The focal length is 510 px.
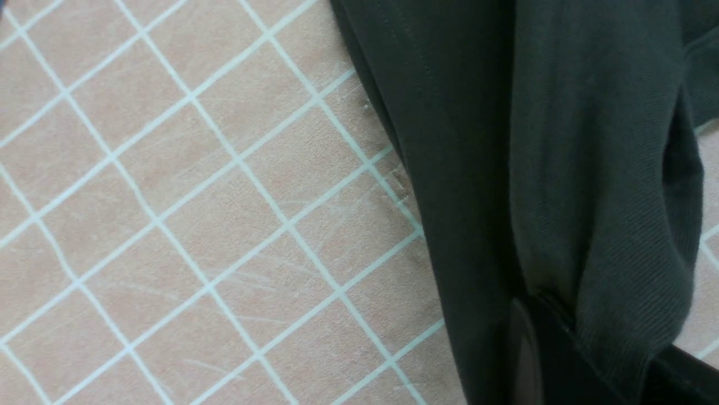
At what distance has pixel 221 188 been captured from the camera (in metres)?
0.24

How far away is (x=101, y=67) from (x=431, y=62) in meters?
0.16

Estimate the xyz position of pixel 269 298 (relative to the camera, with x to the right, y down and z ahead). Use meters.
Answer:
(-0.044, 0.043, 0.242)

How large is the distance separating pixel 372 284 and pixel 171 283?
9.7 cm

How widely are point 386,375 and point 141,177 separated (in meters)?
0.15

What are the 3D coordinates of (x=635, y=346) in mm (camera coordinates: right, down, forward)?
(51, 25, 94)

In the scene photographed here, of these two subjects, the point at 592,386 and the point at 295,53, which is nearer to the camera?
the point at 592,386

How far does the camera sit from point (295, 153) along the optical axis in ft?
0.80

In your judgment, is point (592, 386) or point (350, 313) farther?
point (350, 313)

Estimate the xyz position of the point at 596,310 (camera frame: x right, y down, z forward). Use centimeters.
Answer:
(5.0, 2.1, 10.8)

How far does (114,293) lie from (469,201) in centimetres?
17.4

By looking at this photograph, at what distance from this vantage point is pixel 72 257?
0.25 m

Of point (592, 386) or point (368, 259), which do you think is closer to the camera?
point (592, 386)

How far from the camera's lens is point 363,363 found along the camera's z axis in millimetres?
237

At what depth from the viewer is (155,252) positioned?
246mm

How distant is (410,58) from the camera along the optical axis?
0.784ft

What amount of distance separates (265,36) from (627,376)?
21.6cm

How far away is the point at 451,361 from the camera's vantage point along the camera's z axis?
23.5cm

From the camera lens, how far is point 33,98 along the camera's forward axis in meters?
0.25

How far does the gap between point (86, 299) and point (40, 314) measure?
2.4 cm

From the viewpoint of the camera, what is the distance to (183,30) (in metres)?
0.25
